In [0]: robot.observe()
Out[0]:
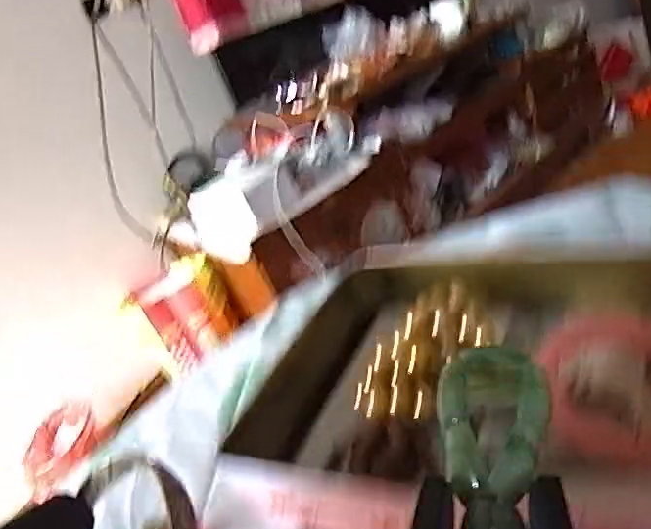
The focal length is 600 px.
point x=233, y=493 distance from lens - 0.3 m
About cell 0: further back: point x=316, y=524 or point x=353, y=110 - Point x=353, y=110
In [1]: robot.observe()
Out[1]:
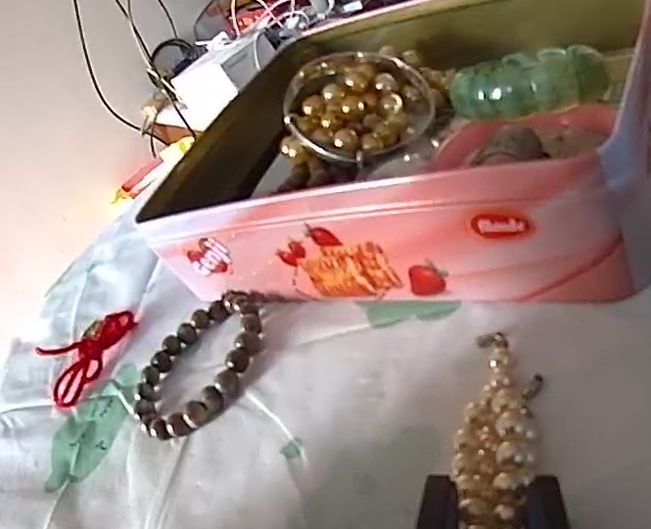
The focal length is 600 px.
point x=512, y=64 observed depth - 0.2 m
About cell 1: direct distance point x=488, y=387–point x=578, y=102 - 0.1 m
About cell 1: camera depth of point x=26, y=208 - 1.4 m
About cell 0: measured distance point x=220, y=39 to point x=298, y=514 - 1.3 m
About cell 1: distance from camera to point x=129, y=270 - 0.3 m
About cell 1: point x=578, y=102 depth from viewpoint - 0.2 m
